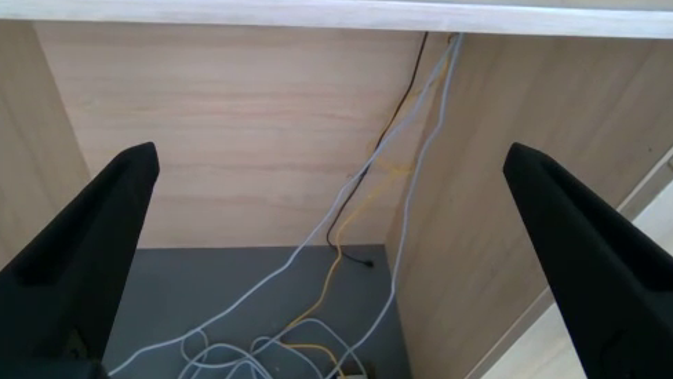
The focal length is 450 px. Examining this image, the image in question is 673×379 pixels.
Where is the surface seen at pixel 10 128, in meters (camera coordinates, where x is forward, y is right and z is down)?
(0.636, -0.496, -0.092)

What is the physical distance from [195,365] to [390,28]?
0.973 meters

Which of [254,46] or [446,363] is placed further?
[446,363]

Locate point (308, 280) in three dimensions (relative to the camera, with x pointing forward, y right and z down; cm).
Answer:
(119.2, -7.8, 24.3)

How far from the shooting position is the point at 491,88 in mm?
722

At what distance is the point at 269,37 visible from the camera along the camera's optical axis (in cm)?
78.1

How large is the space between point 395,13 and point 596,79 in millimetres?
353

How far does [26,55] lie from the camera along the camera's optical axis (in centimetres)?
67.5

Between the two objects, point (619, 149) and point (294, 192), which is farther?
point (294, 192)

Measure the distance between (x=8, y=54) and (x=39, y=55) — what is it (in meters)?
0.094

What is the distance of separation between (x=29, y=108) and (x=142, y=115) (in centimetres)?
21.0

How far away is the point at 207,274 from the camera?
3.847ft

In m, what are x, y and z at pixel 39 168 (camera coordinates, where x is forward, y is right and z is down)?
(0.723, -0.509, -0.035)

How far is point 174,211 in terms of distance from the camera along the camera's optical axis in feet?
3.592

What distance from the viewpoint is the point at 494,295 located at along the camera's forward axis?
2.425 feet

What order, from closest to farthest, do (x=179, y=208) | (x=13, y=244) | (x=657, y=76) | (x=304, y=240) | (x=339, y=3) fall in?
(x=339, y=3) < (x=657, y=76) < (x=13, y=244) < (x=179, y=208) < (x=304, y=240)

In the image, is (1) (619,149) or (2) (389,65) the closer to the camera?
(1) (619,149)

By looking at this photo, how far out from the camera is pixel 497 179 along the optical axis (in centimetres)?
72.4

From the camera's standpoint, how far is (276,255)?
4.025 feet

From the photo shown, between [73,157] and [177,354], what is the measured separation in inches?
20.13

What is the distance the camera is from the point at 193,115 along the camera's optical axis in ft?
2.885

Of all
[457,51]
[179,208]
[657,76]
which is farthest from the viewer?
[179,208]

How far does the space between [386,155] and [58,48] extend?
0.682 metres
